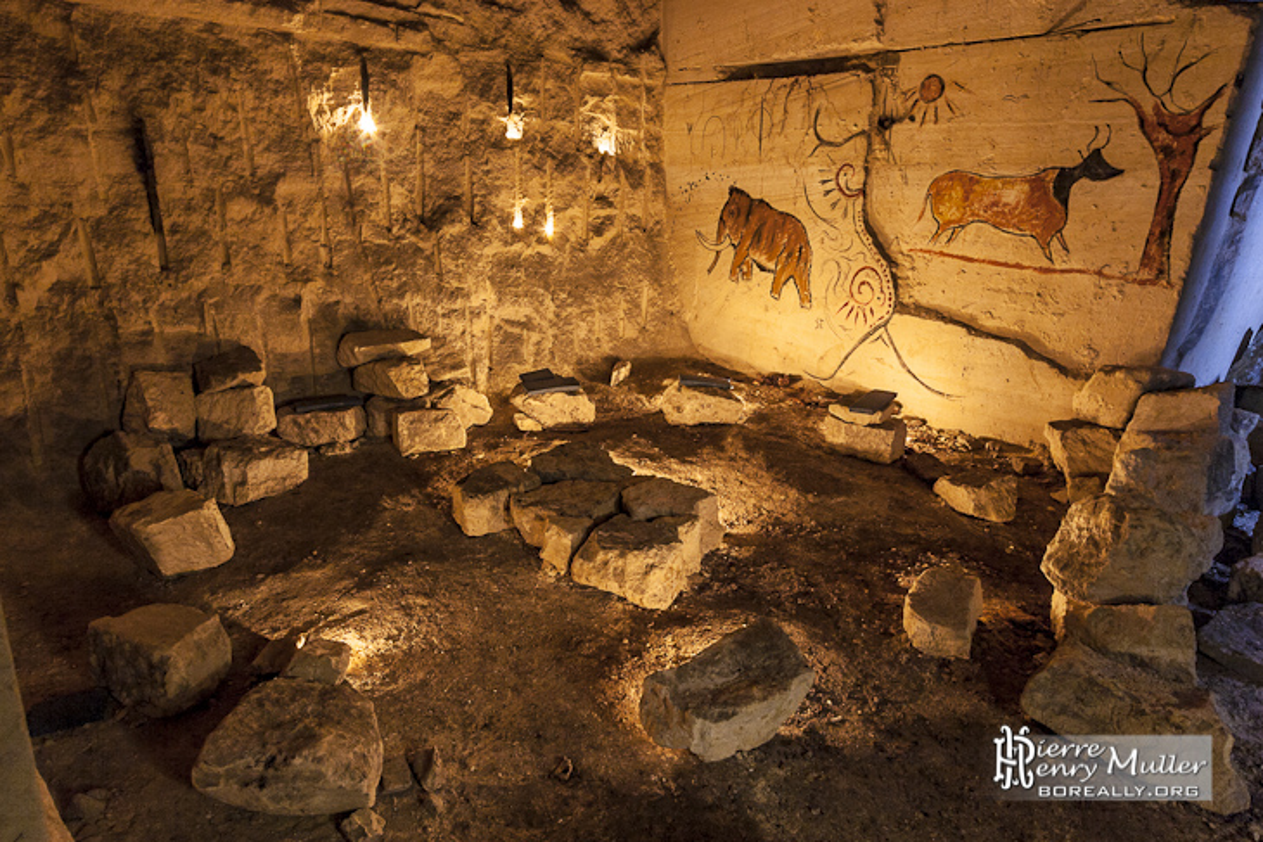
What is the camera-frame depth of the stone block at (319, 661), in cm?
311.3
